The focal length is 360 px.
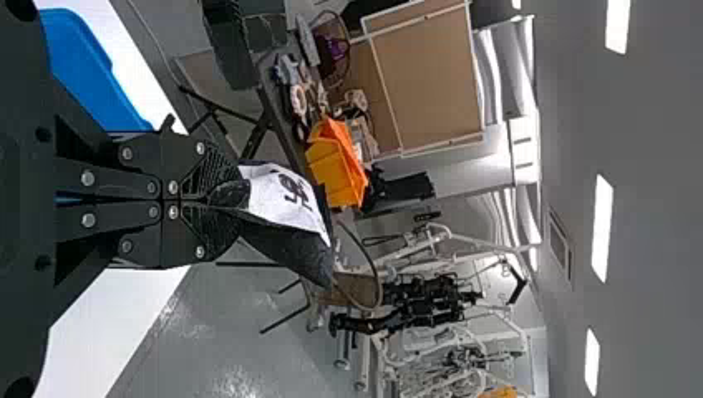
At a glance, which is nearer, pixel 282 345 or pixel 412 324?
pixel 282 345

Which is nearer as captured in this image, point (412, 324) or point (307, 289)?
point (307, 289)

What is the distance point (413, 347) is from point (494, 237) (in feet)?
6.417

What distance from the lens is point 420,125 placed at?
3.728 metres

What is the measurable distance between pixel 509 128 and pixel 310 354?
3.333 meters

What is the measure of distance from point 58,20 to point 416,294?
9.357 feet

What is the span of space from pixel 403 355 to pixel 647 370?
2591 mm

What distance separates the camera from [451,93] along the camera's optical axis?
11.609ft

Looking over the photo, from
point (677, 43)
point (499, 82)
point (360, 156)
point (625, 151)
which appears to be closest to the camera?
point (360, 156)

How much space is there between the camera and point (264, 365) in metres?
2.194

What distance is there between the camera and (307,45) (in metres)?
1.724

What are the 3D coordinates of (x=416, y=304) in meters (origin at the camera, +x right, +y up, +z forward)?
(0.512, -0.916, 3.079)

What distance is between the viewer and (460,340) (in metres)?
4.796

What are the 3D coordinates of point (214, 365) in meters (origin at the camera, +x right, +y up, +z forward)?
(-0.713, -0.843, 1.791)

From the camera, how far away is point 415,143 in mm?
3843

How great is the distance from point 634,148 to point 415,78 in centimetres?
192.1

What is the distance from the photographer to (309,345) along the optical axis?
280.3 cm

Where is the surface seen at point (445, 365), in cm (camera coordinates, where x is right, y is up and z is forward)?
(90.5, -173.1, 368.4)

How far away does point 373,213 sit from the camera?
5.107 metres

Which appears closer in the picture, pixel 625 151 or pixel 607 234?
pixel 625 151

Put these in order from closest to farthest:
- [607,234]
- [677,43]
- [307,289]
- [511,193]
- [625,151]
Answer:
[307,289]
[677,43]
[625,151]
[607,234]
[511,193]

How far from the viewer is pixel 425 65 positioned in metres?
3.392

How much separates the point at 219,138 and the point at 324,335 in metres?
1.887
